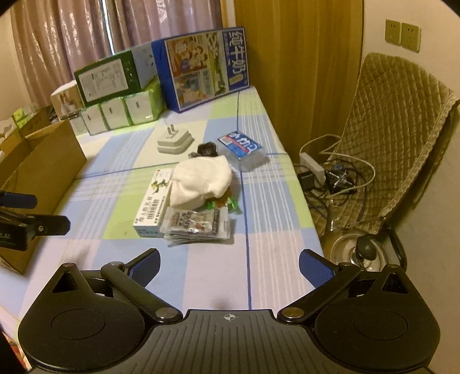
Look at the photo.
- nearer the camera, the cloth at (198, 178) or the box at (200, 68): cloth
- the cloth at (198, 178) width (inches): 3
